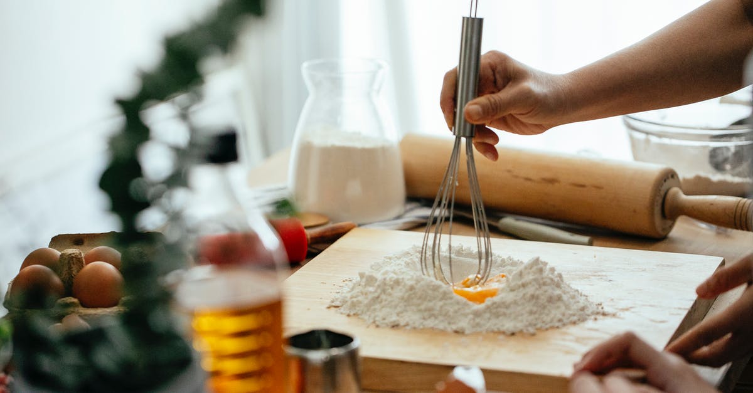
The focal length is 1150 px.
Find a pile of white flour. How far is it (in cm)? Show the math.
Pixel: (456, 313)
Edge pixels: (339, 292), (603, 310)
Apparent span = sqrt((603 - 339)^2 + (310 - 292)^2) = 265 px
Real span ≈ 23.6 cm
Depth = focal length * real span / apparent span = 1150 * 23.6 / 265 = 102.4 cm
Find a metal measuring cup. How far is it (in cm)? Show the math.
Pixel: (323, 362)
Edge pixels: (287, 356), (360, 368)
Apparent span = sqrt((360 - 287)^2 + (368 - 356)^2) = 74 px
Real span ≈ 5.1 cm
Depth = focal length * real span / apparent span = 1150 * 5.1 / 74 = 79.3 cm
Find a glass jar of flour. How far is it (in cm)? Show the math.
Pixel: (346, 145)
Edge pixels: (338, 60), (354, 221)
Apparent span = sqrt((354 - 338)^2 + (221 - 60)^2) = 162 px
Real span ≈ 19.5 cm
Depth = focal length * real span / apparent span = 1150 * 19.5 / 162 = 138.4 cm
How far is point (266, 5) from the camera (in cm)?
63.6
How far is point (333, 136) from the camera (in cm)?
137.3
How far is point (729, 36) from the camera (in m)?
1.21
